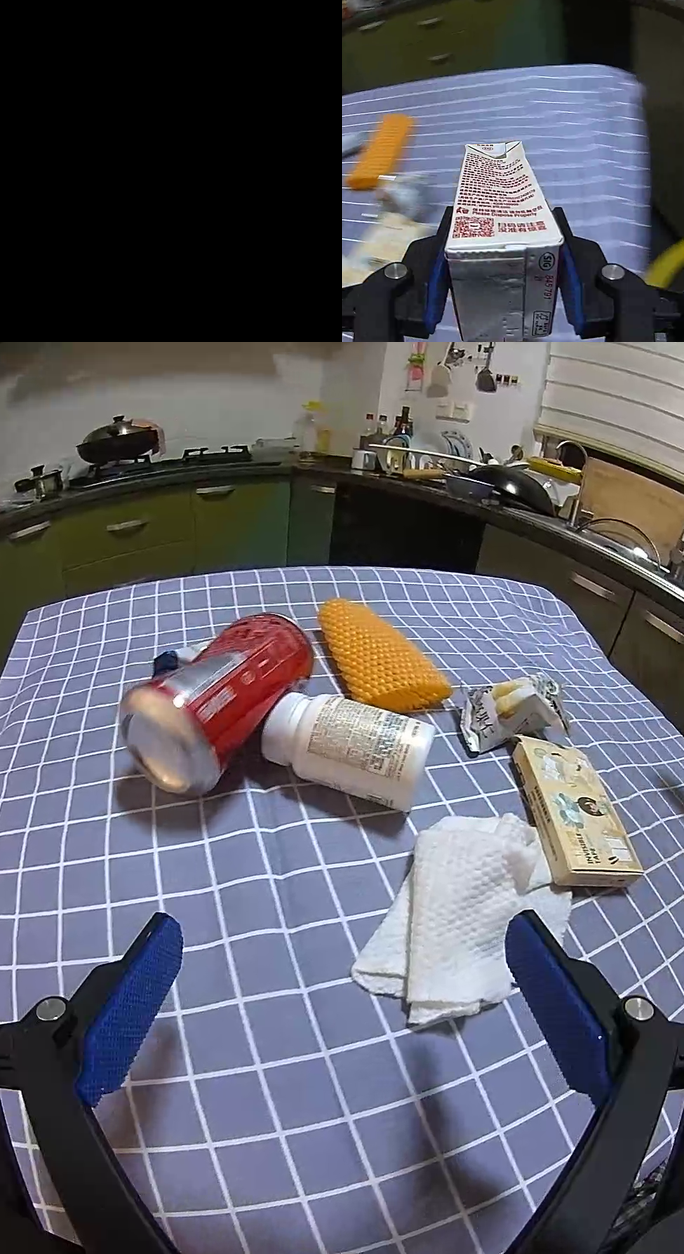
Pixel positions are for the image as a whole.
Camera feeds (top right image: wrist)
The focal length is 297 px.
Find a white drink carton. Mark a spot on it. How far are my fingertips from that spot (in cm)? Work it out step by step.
Where the fingertips would meet: pixel (505, 224), depth ≈ 12.9 cm
White drink carton: pixel (499, 213), depth ≈ 10.0 cm
Forward = object depth − fingertip depth = 10.0 − 12.9 = -2.9 cm
Right of the fingertips ≈ -0.2 cm
Down from the fingertips ≈ -1.2 cm
Distance = √(forward² + right² + down²) = √((-2.9)² + (-0.2)² + (-1.2)²) = 3.1 cm
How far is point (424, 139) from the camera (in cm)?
43.2
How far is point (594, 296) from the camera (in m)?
0.069
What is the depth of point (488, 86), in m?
0.490
